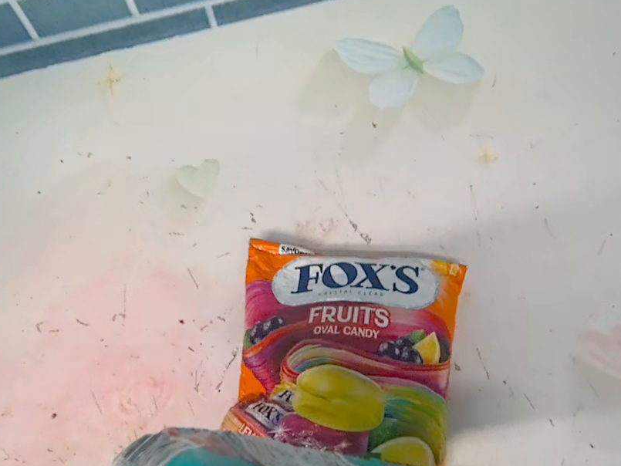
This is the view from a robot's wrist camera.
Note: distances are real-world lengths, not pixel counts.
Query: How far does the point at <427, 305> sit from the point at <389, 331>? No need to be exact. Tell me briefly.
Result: Estimated: 3 centimetres.
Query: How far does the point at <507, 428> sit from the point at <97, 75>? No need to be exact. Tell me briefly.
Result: Estimated: 42 centimetres.
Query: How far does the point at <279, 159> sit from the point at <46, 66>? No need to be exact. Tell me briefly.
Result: Estimated: 27 centimetres.
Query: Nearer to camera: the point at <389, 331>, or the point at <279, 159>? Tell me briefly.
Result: The point at <389, 331>, by the look of it.
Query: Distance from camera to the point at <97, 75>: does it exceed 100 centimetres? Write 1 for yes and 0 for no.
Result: 0
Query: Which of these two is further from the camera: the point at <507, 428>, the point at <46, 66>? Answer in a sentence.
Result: My answer is the point at <46, 66>.
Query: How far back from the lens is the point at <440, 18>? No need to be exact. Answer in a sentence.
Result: The camera is 46 centimetres from the point at <440, 18>.
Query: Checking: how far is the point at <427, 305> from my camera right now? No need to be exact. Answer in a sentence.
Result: It's about 29 centimetres away.
